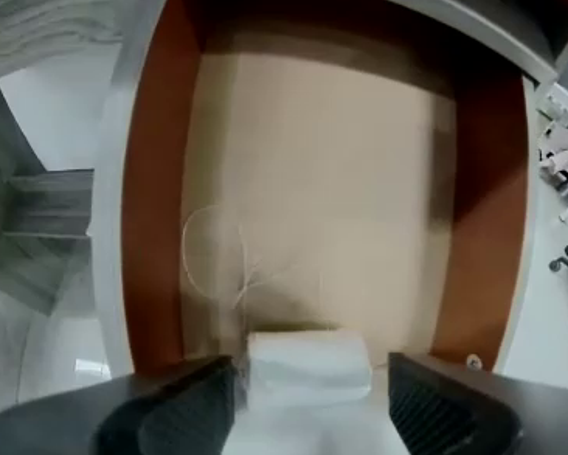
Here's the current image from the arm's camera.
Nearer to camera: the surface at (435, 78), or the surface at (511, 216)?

The surface at (511, 216)

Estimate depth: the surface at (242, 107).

13.0 cm

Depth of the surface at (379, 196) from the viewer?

13.3 cm

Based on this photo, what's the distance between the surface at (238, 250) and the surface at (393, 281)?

9.7 cm

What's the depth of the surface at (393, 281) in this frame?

13.6 cm

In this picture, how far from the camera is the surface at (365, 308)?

13.6 cm

